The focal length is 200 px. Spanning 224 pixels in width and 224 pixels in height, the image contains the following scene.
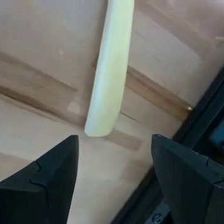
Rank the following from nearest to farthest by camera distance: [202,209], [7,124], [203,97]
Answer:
[202,209] < [7,124] < [203,97]

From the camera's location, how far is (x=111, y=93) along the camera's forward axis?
12.5 centimetres

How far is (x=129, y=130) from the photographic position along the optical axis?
15.5 centimetres

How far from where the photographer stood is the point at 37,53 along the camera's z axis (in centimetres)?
10.8

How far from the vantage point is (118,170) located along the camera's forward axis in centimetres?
16.9

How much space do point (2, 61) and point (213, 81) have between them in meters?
0.150

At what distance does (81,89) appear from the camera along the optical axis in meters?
0.126

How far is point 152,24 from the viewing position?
0.125 metres

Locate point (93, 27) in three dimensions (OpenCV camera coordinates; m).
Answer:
(-0.011, -0.048, 0.113)

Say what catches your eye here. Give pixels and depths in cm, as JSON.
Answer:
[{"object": "black frame rail", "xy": [205, 111], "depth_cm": 16.2}]

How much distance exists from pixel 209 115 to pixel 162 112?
0.034 meters

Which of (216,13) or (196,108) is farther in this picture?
(196,108)

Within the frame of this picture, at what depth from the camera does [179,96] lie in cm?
15.8

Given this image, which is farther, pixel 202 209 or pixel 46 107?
pixel 46 107

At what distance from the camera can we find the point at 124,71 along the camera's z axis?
12.2cm

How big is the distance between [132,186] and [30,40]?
144mm

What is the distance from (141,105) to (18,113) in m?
0.083

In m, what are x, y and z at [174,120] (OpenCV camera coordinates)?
(0.050, 0.007, 0.167)
